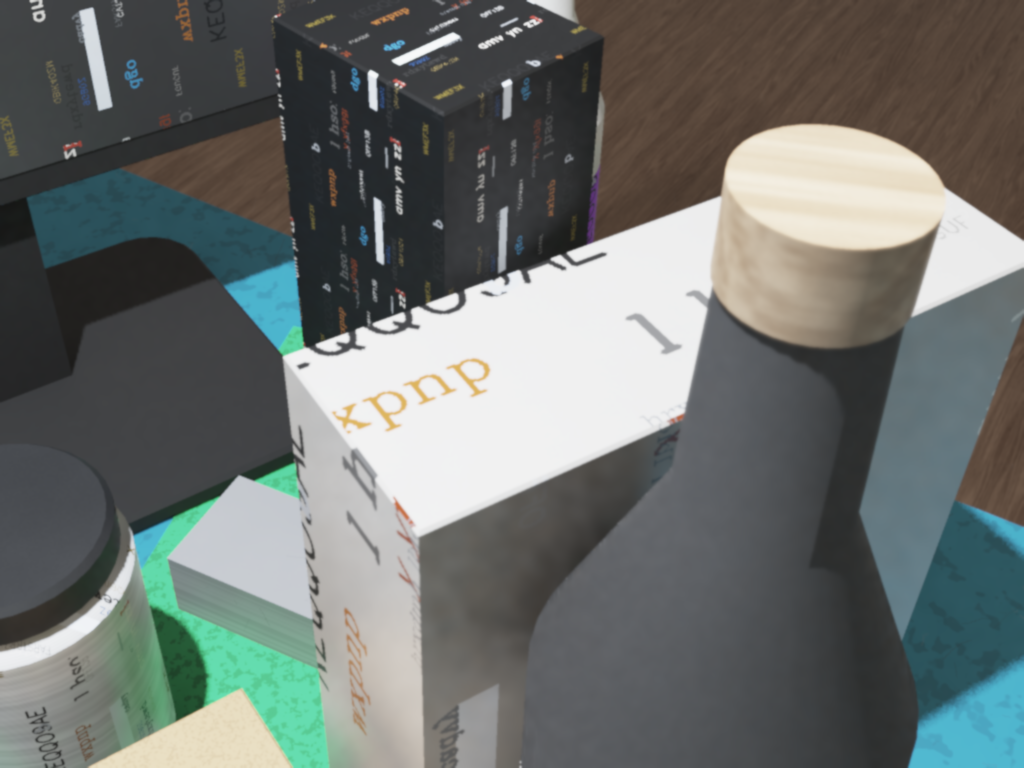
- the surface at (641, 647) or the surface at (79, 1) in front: the surface at (641, 647)
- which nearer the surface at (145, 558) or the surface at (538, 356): the surface at (538, 356)
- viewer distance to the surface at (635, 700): 0.233 metres
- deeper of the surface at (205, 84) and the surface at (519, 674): the surface at (205, 84)
